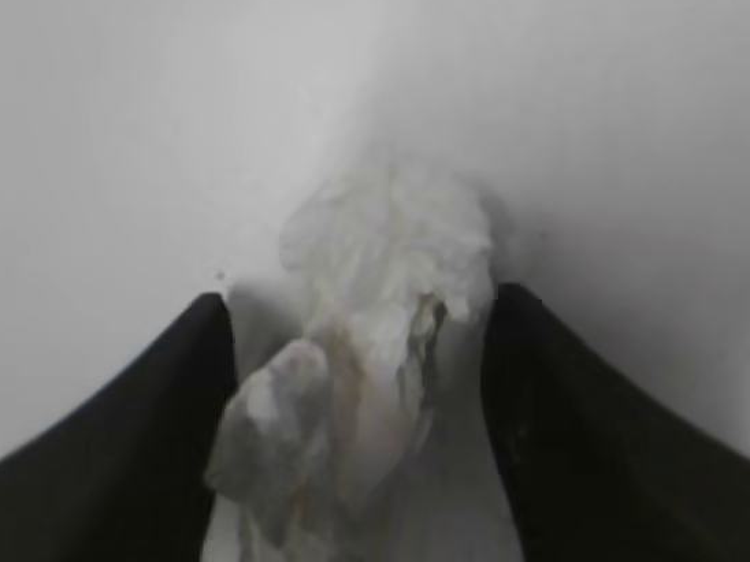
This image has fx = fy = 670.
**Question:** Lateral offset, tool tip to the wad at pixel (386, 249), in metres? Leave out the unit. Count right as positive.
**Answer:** 0.004

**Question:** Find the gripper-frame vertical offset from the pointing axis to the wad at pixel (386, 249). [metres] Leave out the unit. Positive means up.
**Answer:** 0.022

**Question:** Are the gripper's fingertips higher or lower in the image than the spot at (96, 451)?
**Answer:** higher

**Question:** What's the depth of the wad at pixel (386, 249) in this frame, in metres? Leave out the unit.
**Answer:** 0.109

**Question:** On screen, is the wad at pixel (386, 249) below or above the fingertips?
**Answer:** above

